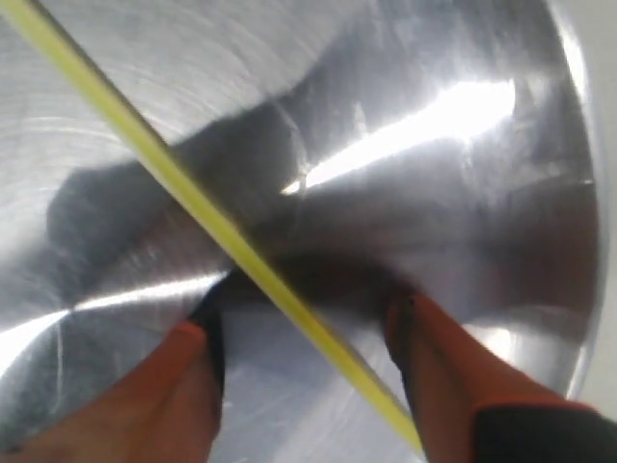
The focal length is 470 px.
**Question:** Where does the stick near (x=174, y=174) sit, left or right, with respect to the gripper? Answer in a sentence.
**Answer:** Pretty sure it's left.

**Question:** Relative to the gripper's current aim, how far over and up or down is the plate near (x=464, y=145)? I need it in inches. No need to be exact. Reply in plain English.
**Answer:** 1 inch to the right and 2 inches up to line up with the plate near (x=464, y=145).

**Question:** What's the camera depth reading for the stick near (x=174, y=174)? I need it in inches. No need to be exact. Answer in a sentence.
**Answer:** The depth is 4 inches.

